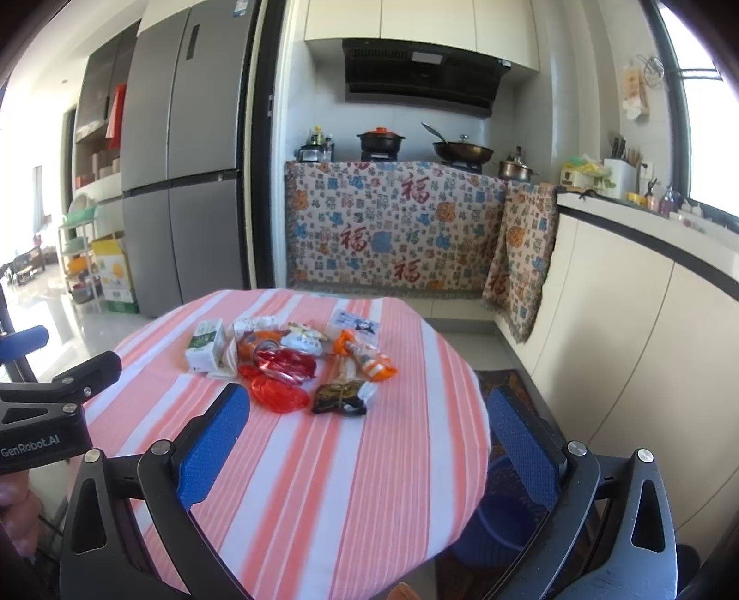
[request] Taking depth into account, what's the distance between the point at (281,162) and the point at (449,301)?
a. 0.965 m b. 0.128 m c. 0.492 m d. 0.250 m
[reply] a. 0.965 m
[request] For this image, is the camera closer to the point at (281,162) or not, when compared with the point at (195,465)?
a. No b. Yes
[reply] a. No
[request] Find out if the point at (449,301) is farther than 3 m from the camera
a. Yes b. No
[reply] b. No
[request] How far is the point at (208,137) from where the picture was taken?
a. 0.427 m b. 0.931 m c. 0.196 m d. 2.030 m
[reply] b. 0.931 m
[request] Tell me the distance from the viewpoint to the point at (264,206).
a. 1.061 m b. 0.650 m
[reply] a. 1.061 m
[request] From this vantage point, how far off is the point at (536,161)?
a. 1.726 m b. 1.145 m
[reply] b. 1.145 m
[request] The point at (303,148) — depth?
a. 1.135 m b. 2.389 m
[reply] a. 1.135 m
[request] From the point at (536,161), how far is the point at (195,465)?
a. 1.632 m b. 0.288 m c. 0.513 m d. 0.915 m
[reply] a. 1.632 m
